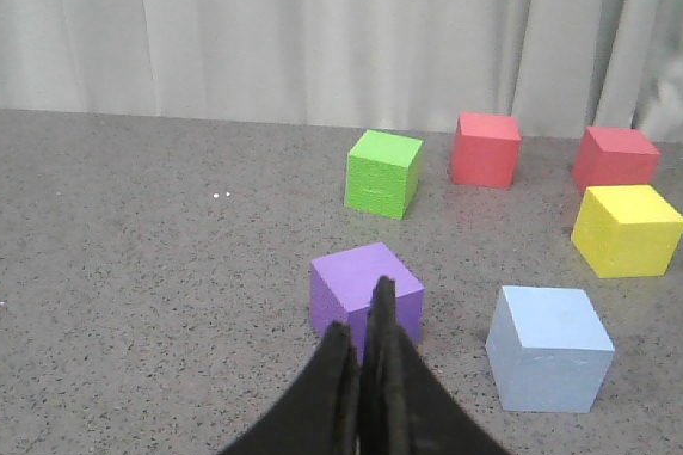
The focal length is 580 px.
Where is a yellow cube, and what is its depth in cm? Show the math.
Position in the image: (628, 229)
Edge pixels: (629, 185), (629, 276)
Size in pixels = 276 - 185 = 91 px
Real size ~ 8.2 cm
Distance = focal length * real size / size in pixels = 580 * 8.2 / 91 = 52.3 cm
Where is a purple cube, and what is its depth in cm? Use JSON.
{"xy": [344, 277], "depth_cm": 40.4}
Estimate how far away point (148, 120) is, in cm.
72.6
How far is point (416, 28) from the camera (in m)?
0.68
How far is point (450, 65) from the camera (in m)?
0.71
